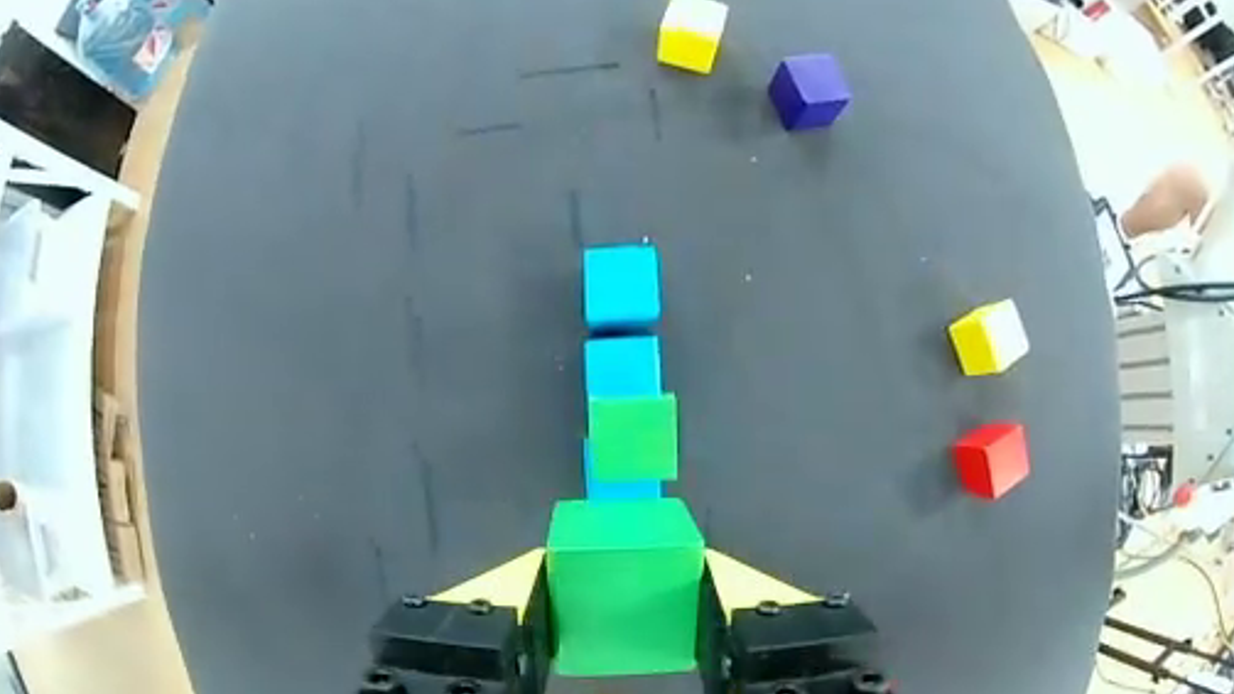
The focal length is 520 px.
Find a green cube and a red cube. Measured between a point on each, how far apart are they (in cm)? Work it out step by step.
Green cube: at (629, 430), depth ≈ 17.7 cm
Red cube: at (994, 454), depth ≈ 21.0 cm
Difference across the image ≈ 18.8 cm
Depth difference = 21.0 − 17.7 = 3.3 cm
Distance = √(difference across the image² + depth difference²) = √(18.8² + 3.3²) = 19.1 cm
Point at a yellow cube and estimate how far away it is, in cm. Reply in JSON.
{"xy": [693, 20], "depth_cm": 22.2}
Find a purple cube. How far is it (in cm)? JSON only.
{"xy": [808, 91], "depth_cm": 22.1}
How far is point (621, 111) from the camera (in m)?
0.249
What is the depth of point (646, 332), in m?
0.236
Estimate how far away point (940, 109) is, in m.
0.259
